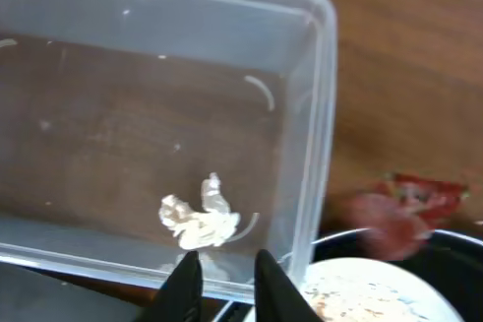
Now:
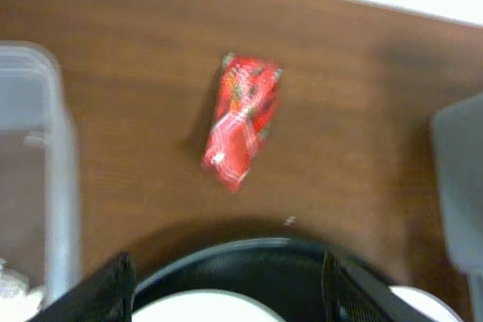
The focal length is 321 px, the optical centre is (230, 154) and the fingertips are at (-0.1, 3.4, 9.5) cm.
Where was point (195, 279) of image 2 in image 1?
[364, 249]
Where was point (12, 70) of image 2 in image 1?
[289, 9]
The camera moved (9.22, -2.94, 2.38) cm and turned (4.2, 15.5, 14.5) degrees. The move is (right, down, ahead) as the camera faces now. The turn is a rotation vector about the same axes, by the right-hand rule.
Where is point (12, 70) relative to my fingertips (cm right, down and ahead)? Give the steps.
Match in image 1: (289, 9)
Lens distortion: small
Without the rotation = (289, 9) rotated by (-4.2, -15.5, -14.5) degrees = (168, 37)
Disparity in x = 168 - 12 = 156 px
Pixels from centre = 168 - 230 = -62 px
Depth = (focal length * move right - pixels from centre * move ahead) / disparity = (321 * 9.22 - (-62) * 2.38) / 156 = (2959.62 - (-147.56)) / 156 = 3107.18 / 156 = 19.9 cm
Right of the camera ≈ -13.8 cm
Down from the camera ≈ -5.3 cm
Offset = (right, down, depth) - fingertips = (-13.8, -5.3, 19.9) - (-0.1, 3.4, 9.5) = (-13.7, -8.7, 10.4) cm
Is that point where the fingertips would close? no
